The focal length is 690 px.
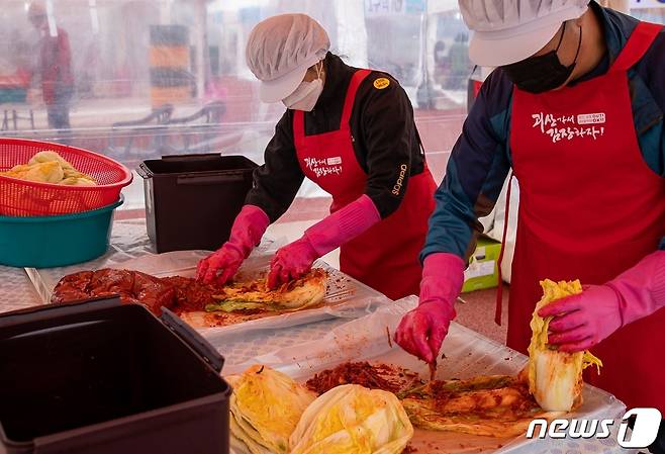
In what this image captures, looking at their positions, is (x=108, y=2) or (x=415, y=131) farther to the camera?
(x=108, y=2)

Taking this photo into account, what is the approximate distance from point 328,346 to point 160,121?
10.6ft

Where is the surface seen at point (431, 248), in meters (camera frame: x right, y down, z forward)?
(0.32, 0.07, 2.25)

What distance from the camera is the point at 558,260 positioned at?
2.22 m

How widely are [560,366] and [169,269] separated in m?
1.66

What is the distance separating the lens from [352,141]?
2.81 metres

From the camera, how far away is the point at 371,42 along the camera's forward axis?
206 inches

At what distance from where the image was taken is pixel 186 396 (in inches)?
41.1

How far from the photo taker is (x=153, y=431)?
87 cm

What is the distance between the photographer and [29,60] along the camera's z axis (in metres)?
4.41

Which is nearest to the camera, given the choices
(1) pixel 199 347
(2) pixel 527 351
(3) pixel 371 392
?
(1) pixel 199 347

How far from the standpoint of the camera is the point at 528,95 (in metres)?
2.15

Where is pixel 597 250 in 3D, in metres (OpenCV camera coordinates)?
(0.82, 0.07, 2.11)

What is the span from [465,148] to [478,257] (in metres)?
3.52

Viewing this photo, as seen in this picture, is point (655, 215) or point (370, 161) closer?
point (655, 215)

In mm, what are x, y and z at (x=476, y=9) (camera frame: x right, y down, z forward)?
(398, -601, 1897)

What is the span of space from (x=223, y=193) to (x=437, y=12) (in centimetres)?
315

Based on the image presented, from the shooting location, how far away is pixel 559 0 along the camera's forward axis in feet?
5.91

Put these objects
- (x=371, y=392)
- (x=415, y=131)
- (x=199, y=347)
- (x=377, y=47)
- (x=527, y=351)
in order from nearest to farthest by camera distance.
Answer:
(x=199, y=347)
(x=371, y=392)
(x=527, y=351)
(x=415, y=131)
(x=377, y=47)

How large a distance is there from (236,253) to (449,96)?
11.7 feet

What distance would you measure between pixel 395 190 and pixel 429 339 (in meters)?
0.85

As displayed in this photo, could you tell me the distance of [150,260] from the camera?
2.80 metres
